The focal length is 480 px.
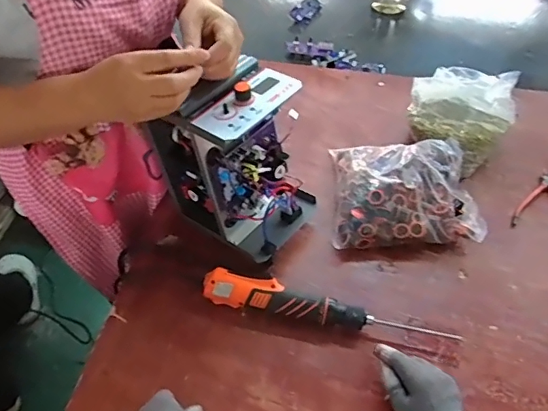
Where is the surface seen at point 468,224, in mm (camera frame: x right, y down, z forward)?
(293, 28, 745)

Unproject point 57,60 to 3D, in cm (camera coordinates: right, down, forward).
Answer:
(-25.9, -17.3, 54.9)

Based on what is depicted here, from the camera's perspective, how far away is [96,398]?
620mm

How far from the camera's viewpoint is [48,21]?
0.519 meters

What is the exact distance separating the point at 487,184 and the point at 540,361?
0.314m

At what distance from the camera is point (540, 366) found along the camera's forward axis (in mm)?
663

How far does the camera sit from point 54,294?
61.92 inches

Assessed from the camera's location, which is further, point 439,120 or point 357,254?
point 439,120

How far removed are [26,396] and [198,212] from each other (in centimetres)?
95.3

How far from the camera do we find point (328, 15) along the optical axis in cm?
126.1

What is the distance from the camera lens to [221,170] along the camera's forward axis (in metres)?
0.629

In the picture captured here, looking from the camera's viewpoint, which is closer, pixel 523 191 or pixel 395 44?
pixel 523 191

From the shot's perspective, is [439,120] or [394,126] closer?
[439,120]

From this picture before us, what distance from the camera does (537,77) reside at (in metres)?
1.228

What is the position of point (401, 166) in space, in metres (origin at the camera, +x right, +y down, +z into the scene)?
(0.201, -0.063, 0.769)

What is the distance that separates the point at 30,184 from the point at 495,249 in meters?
0.728

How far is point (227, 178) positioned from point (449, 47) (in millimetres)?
923

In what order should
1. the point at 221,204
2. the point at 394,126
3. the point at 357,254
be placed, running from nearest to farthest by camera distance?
the point at 221,204 < the point at 357,254 < the point at 394,126

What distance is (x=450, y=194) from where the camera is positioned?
77.8 cm

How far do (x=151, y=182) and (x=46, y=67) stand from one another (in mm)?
261

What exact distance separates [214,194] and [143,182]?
0.575ft

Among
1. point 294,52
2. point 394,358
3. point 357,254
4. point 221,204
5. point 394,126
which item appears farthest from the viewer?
point 294,52

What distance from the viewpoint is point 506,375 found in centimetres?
65.8
